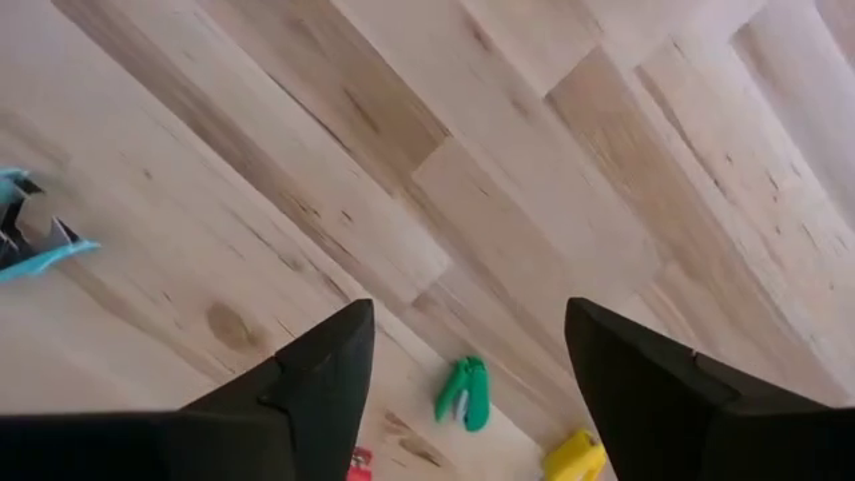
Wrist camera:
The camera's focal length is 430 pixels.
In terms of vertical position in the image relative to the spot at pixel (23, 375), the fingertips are further up.
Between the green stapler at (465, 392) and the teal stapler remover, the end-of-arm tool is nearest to the green stapler.
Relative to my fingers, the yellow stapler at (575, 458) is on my right.
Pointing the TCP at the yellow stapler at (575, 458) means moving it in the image down.
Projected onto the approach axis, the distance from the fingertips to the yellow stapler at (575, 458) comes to 92 millimetres.
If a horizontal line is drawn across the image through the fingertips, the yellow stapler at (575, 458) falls below it.
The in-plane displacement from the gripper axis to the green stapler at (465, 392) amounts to 7 millimetres to the right and 103 millimetres down.
